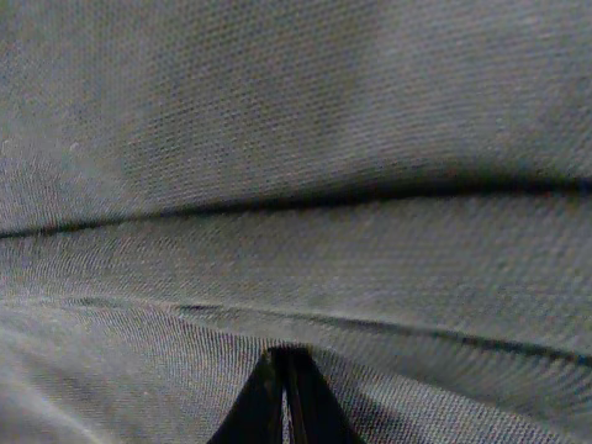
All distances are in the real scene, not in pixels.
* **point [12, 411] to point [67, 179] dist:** 125 millimetres
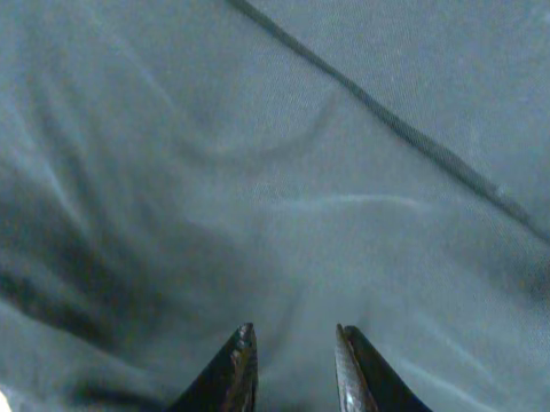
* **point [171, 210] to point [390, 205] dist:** 117 millimetres
